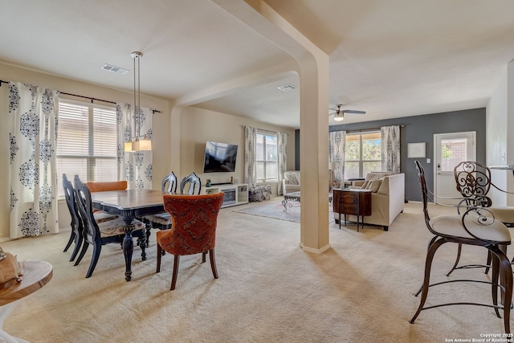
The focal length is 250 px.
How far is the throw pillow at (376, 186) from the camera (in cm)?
443.4
